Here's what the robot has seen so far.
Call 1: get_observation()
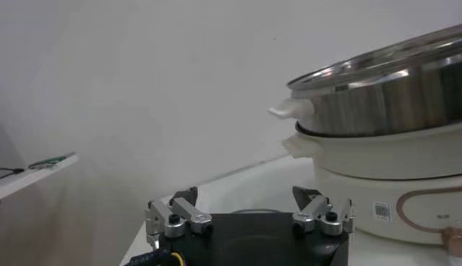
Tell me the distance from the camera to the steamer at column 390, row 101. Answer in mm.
Around 239 millimetres.
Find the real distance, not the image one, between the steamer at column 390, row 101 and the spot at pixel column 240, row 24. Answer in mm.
Around 486 millimetres.
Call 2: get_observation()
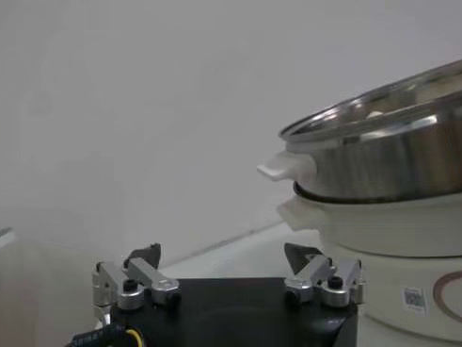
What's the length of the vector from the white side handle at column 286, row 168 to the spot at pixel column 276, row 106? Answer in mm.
Around 374 millimetres.
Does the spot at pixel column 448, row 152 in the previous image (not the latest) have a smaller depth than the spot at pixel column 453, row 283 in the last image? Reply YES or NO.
YES.
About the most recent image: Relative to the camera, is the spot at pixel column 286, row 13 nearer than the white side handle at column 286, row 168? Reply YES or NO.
NO.
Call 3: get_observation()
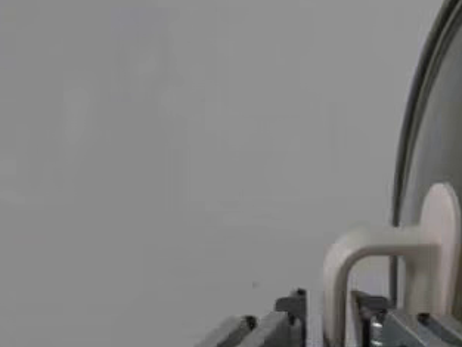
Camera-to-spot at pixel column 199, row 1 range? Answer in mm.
Around 494 millimetres.
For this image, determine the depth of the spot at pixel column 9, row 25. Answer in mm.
Around 506 millimetres.
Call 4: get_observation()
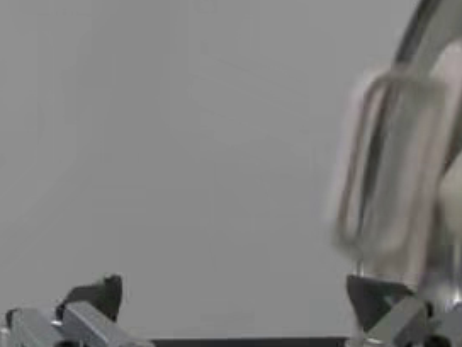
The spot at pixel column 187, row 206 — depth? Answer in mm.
Around 583 millimetres.
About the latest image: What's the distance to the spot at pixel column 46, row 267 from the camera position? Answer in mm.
Around 569 millimetres.
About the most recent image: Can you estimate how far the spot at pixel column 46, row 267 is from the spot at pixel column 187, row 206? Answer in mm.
Around 158 millimetres.
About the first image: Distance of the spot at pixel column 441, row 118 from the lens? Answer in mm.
Around 224 millimetres.
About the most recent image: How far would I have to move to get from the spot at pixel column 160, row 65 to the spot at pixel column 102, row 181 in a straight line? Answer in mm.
Around 133 millimetres.
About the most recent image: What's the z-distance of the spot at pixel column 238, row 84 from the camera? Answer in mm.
Around 582 millimetres.
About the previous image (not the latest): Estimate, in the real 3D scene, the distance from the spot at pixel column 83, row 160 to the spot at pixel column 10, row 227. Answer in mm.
Around 100 millimetres.
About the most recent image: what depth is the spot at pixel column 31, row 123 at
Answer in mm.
Around 561 millimetres.
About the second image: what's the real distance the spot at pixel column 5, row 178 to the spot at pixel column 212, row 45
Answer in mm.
Around 524 millimetres.
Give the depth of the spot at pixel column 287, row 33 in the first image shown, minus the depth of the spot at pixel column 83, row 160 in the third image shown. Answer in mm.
127 millimetres.
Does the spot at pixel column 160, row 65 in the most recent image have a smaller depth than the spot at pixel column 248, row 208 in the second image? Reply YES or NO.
YES.
